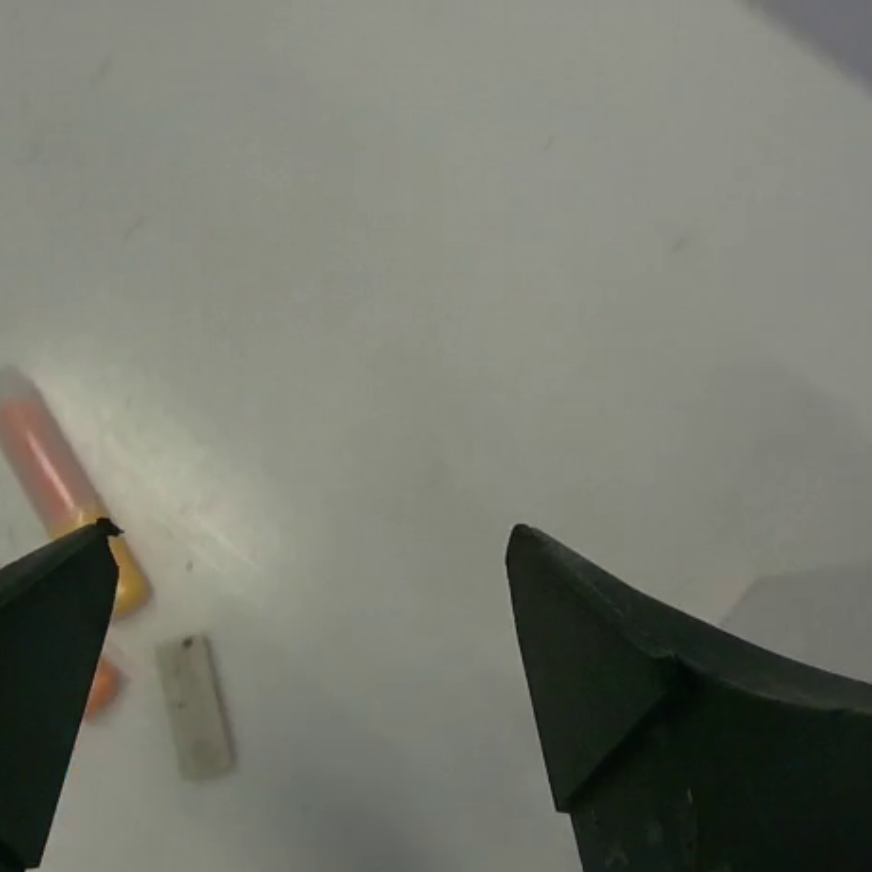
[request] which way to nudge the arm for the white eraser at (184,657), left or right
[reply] left
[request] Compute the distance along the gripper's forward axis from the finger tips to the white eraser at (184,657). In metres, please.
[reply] 0.053
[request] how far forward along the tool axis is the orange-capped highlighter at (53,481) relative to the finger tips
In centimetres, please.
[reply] 11.1
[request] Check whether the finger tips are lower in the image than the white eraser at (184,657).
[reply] no
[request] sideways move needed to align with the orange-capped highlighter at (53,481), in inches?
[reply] left 4.6
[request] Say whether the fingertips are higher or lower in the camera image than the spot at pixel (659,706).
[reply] higher
